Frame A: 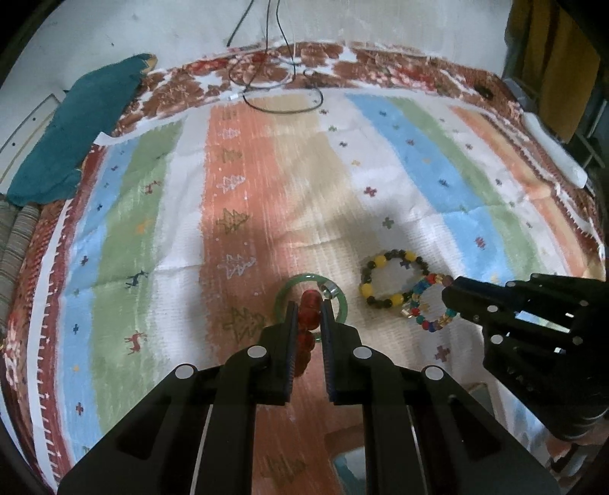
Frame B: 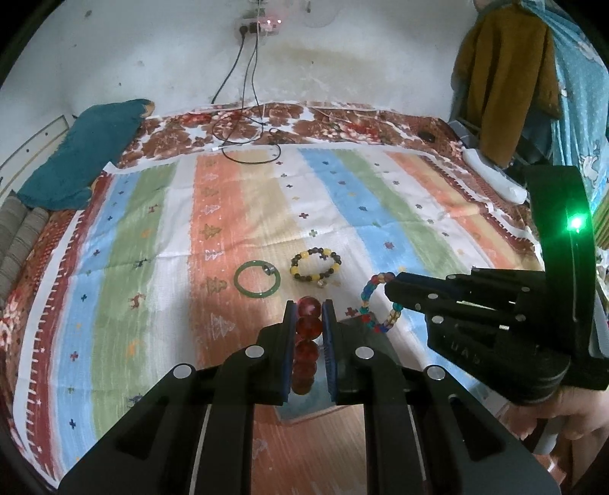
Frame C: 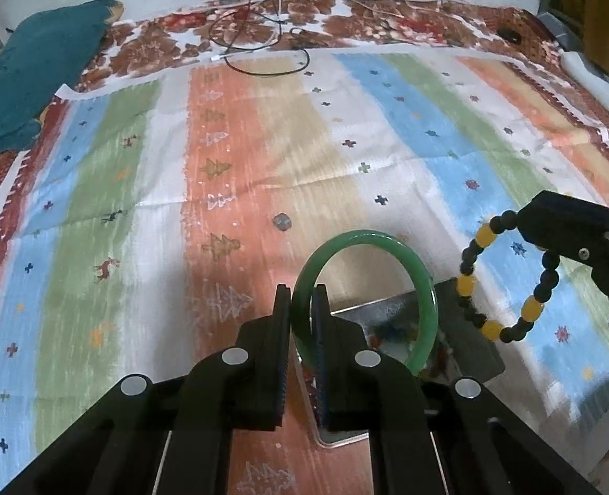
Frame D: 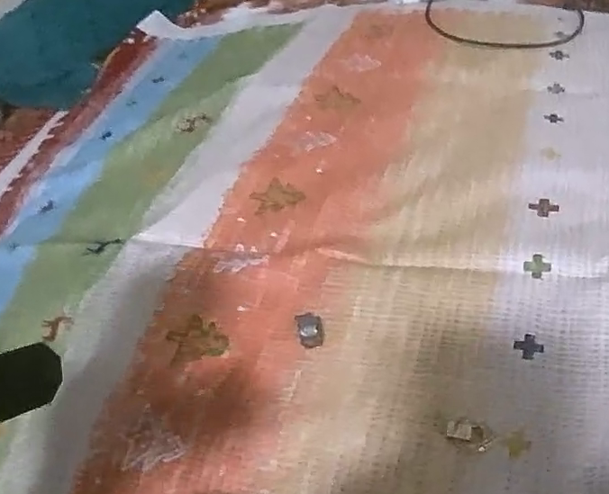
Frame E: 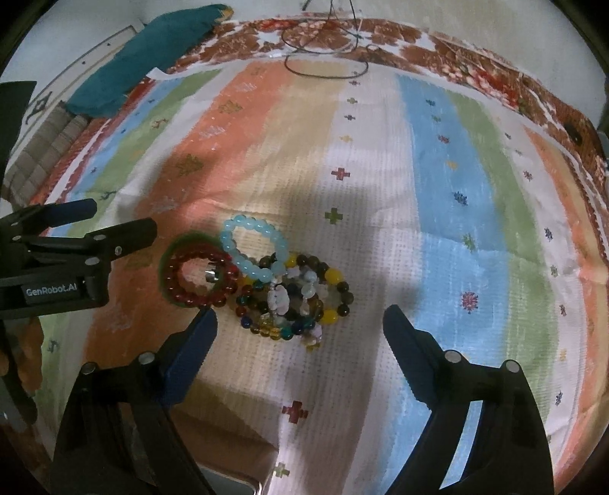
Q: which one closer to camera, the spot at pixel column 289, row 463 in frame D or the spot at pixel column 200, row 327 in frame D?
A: The spot at pixel column 289, row 463 in frame D
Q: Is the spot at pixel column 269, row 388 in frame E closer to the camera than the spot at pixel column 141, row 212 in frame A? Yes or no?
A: Yes
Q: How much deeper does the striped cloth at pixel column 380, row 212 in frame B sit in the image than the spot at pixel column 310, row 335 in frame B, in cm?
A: 39.3 cm
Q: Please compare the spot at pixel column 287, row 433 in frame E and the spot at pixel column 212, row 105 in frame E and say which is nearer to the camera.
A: The spot at pixel column 287, row 433 in frame E
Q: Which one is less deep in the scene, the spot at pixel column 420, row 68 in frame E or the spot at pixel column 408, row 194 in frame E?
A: The spot at pixel column 408, row 194 in frame E
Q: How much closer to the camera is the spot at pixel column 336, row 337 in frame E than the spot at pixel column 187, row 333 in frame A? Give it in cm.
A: 3.5 cm
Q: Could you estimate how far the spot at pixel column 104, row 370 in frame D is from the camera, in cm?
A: 33.5 cm
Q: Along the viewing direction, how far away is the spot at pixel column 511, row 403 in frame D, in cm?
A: 25.0 cm
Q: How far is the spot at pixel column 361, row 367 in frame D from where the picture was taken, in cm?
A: 29.0 cm
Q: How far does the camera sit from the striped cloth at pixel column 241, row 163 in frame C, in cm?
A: 41.4 cm
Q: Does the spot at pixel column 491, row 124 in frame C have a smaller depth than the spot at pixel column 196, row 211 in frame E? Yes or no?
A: No
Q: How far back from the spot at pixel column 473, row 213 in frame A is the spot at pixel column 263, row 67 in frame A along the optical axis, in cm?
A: 22.7 cm
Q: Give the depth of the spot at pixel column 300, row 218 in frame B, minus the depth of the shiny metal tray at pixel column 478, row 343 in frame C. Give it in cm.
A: 26.5 cm
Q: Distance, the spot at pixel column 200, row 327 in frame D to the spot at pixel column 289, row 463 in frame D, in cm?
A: 11.2 cm
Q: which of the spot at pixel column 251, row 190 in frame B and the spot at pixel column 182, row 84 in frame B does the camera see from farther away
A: The spot at pixel column 182, row 84 in frame B
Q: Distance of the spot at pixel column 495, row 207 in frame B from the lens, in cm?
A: 67.5 cm
